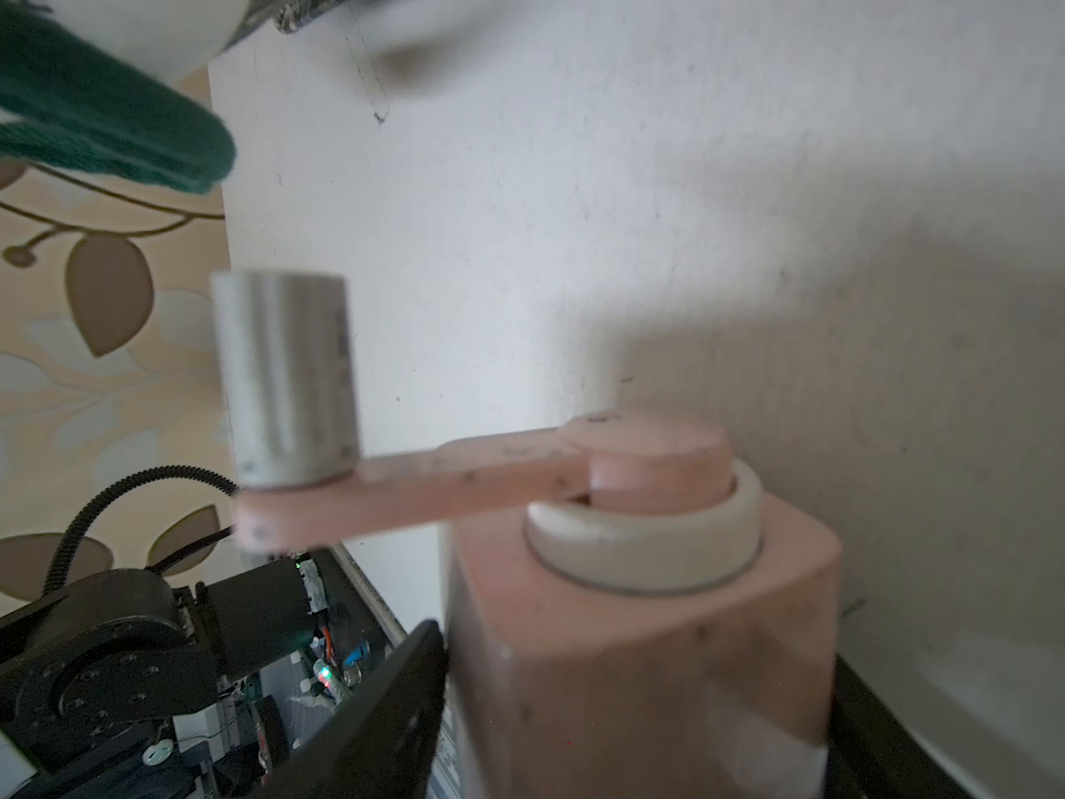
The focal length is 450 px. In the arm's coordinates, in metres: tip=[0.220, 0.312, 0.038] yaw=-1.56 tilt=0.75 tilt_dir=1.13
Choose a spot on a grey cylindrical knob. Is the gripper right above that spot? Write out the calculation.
Grey cylindrical knob: pixel (267, 384)
Where the gripper would land: (679, 580)
Gap right in the picture ≈ -0.009 m
Gap up in the picture ≈ 0.058 m
Picture right, in the arm's axes = (cos(yaw), sin(yaw)) = (cos(-1.56), sin(-1.56)) = (0.011, -1.000)
Picture up, in the arm's axes = (-sin(yaw), cos(yaw)) = (1.000, 0.011)
Move = gap right * picture right + gap up * picture up = -0.009 * (0.011, -1.000) + 0.058 * (1.000, 0.011) = (0.058, 0.010) m
New position = tip + move = (0.220, 0.312) + (0.058, 0.010) = (0.278, 0.322) m
Distance to move = sqrt(0.058^2 + 0.010^2) = 0.059 m
Lined up (within 0.02 m)? 0.059 >= 0.02, so no
